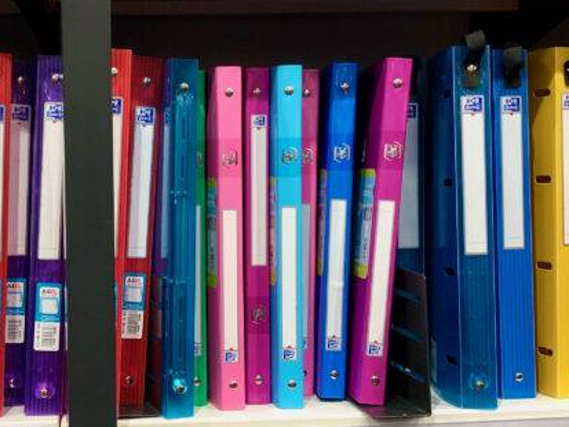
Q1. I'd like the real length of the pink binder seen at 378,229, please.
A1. 30.4 centimeters

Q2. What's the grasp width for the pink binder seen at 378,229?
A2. 3.4 centimeters

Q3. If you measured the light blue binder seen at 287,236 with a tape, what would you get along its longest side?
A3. 30.1 centimeters

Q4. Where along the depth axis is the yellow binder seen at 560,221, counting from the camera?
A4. 89.5 centimeters

